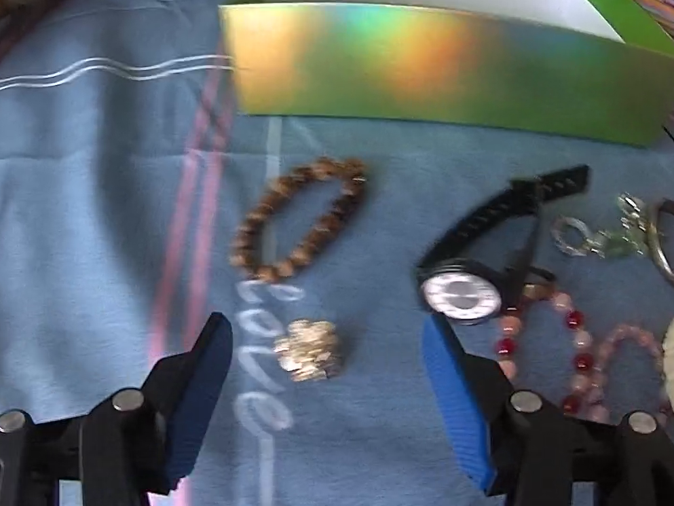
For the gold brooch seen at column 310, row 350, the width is 2.5 centimetres.
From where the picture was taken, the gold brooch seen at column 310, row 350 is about 14.7 centimetres away.
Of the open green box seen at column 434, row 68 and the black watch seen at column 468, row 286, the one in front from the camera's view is the black watch.
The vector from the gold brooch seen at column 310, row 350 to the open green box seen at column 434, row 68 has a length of 14.9 centimetres.
